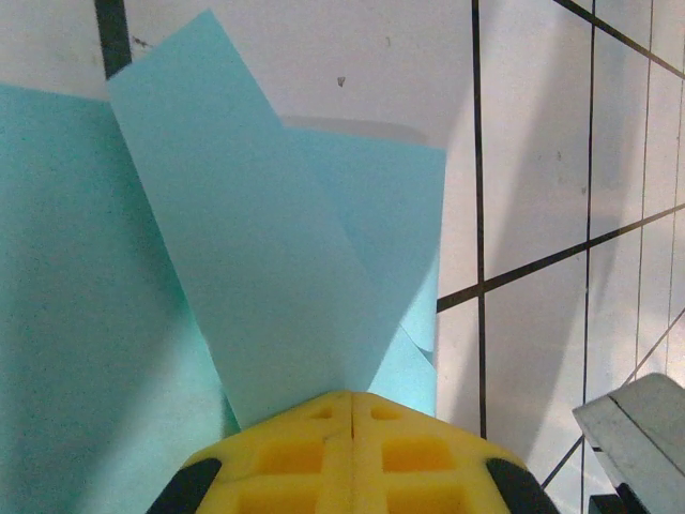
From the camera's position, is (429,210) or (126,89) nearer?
(126,89)

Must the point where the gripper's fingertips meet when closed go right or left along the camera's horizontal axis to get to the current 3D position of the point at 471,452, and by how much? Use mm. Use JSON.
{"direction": "right", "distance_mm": 19}

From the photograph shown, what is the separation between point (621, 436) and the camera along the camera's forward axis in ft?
0.304

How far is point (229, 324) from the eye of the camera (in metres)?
0.073

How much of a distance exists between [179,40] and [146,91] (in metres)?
0.010

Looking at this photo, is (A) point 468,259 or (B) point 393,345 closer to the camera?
(B) point 393,345

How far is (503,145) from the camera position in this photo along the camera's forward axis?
138 millimetres

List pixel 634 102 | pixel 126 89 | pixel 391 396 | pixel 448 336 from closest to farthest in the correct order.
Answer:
pixel 126 89 → pixel 391 396 → pixel 448 336 → pixel 634 102

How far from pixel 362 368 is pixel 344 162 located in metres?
0.046

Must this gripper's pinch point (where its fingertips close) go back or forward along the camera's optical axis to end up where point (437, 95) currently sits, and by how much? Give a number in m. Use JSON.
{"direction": "forward", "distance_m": 0.019}

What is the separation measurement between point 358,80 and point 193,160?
4.3 centimetres

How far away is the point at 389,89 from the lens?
10.0cm

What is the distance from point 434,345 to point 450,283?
0.019 metres

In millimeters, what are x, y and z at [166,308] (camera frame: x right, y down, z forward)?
(-28, 8, 68)

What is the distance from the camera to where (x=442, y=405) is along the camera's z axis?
0.125 metres

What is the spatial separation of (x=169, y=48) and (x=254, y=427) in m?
0.064

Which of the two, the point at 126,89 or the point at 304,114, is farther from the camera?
the point at 304,114

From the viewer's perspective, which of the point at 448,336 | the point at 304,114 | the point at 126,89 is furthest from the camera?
the point at 448,336

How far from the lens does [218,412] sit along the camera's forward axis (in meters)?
0.076

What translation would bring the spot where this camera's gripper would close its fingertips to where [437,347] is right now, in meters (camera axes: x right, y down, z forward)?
(0.026, -0.009, 0.027)

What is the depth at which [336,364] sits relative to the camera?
9.0cm

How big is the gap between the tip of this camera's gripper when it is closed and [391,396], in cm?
1.5

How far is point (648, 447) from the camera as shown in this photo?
0.088 metres

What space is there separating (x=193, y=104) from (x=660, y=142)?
0.330 metres

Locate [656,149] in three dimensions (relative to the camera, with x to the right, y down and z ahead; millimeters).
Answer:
(211, -74, 280)

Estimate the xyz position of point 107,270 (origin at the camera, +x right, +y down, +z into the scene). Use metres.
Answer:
(-0.034, 0.002, 0.062)

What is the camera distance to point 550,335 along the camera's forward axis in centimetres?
17.8
